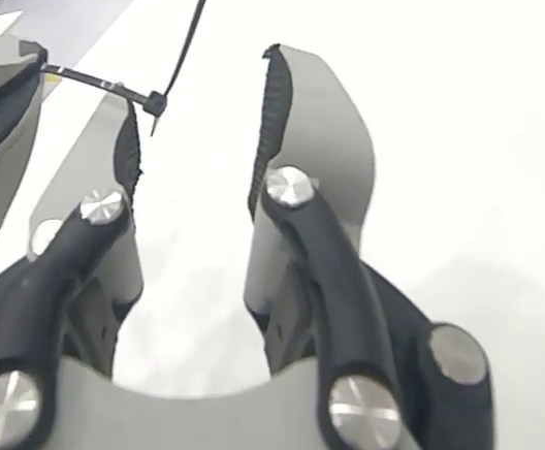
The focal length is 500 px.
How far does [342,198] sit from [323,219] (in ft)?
0.053

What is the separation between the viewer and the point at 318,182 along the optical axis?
0.100m

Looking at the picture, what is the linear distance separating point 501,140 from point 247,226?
0.442 feet

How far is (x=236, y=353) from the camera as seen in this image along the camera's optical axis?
24.2cm

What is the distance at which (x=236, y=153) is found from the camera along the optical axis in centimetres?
31.5

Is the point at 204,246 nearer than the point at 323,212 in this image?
No

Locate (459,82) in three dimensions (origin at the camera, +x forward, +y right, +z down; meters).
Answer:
(0.259, 0.102, -0.080)

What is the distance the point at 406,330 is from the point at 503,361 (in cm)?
12.7

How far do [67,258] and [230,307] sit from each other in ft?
0.598

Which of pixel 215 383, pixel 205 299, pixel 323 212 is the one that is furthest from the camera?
pixel 205 299

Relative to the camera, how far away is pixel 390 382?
0.071m

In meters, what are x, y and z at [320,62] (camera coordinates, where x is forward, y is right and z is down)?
(0.110, 0.012, -0.040)

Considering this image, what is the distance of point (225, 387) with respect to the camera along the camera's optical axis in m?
0.236

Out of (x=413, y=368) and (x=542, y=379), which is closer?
(x=413, y=368)

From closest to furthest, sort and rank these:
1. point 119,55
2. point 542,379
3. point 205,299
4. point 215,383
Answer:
point 542,379 < point 215,383 < point 205,299 < point 119,55

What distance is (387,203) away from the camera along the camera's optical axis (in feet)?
0.801

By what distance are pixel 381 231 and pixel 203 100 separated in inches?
7.64

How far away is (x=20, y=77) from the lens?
0.323ft

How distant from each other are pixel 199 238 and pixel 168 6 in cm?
35.8

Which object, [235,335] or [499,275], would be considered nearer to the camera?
[499,275]

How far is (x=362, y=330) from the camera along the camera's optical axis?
74mm

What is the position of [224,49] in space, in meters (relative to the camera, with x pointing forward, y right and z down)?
(0.396, -0.040, -0.160)

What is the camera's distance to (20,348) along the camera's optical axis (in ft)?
0.217
